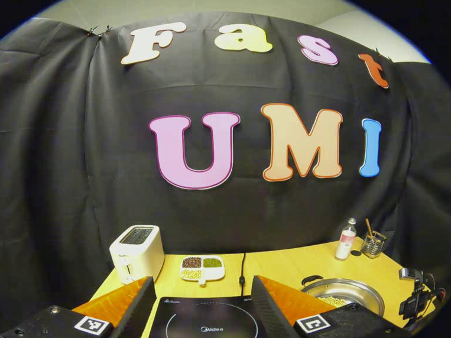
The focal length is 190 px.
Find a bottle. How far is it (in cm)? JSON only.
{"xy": [350, 231], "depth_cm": 52.1}
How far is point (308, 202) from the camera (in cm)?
64.2
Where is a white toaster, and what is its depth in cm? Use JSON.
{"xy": [137, 250], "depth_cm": 49.8}
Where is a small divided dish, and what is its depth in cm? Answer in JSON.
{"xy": [200, 262], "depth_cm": 65.7}
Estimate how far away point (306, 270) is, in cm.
55.6
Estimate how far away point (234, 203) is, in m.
0.67
